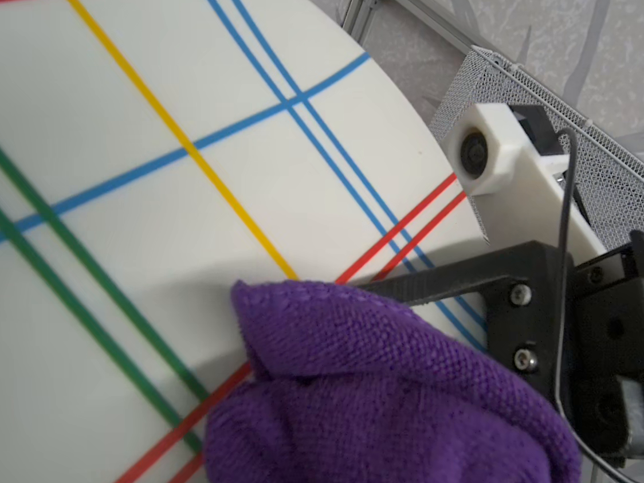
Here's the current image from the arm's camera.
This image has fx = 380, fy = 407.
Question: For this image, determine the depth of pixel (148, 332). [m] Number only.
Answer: 0.090

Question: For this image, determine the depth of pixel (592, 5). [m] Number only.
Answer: 0.488

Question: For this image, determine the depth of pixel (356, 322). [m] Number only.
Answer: 0.078

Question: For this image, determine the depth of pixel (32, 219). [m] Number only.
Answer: 0.089

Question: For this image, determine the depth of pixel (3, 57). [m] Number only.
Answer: 0.102

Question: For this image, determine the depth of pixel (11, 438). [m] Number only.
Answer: 0.076

